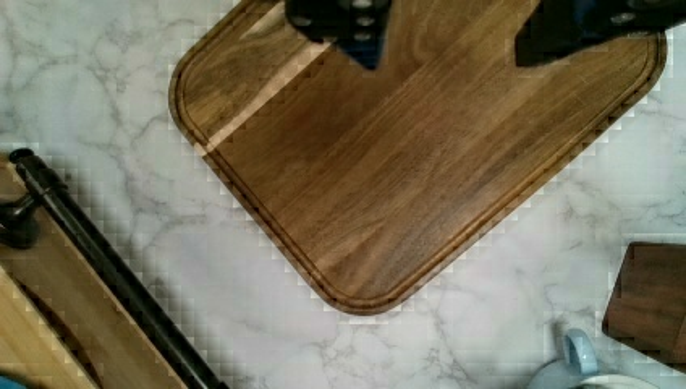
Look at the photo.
[request] Can you estimate how far the handle at (x=105, y=268) is from the dark walnut cutting board at (x=419, y=162) in inches? Return JSON.
[reply] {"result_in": 10.8}
[request] Q: distance between the spot at pixel (x=182, y=42) and the spot at pixel (x=222, y=46) in inches? Return JSON.
[reply] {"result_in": 1.7}
[request] Quick check: how far is the spot at pixel (x=70, y=243) from the spot at pixel (x=267, y=308) in inches? Return JSON.
[reply] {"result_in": 7.1}
[request] Is it more than 40 inches from the camera to the handle at (x=105, y=268)? Return JSON.
[reply] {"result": false}
[request] Estimate the camera's range to the dark walnut cutting board at (x=419, y=162). In inches, please. Return JSON.
[reply] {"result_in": 17.7}
[request] Find the distance between the spot at pixel (x=182, y=42) and the camera. In inches, please. Return JSON.
[reply] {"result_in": 19.2}
